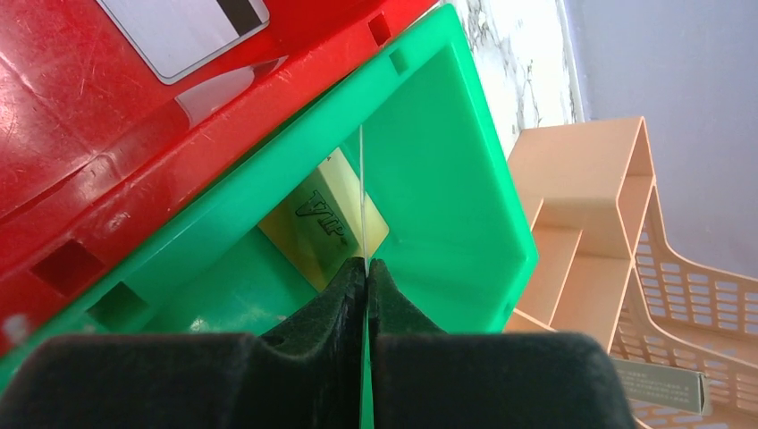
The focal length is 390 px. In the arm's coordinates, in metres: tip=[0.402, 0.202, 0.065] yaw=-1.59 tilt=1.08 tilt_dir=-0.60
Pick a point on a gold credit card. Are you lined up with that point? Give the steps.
Gold credit card: at (311, 227)
Where the gripper would land if lowered straight down: (302, 255)
Gap right in the picture ≈ 0.005 m
Gap up in the picture ≈ 0.012 m
Picture right, in the arm's axes = (cos(yaw), sin(yaw)) = (cos(-1.59), sin(-1.59)) = (-0.019, -1.000)
Picture up, in the arm's axes = (-sin(yaw), cos(yaw)) = (1.000, -0.019)
Move = gap right × picture right + gap up × picture up = 0.005 × (-0.019, -1.000) + 0.012 × (1.000, -0.019) = (0.012, -0.005) m
New position = tip + move = (0.402, 0.202) + (0.012, -0.005) = (0.414, 0.197) m
Length of the move = √(0.012² + (-0.005)²) = 0.013 m
Lined up (within 0.02 m)? 0.013 < 0.02, so yes
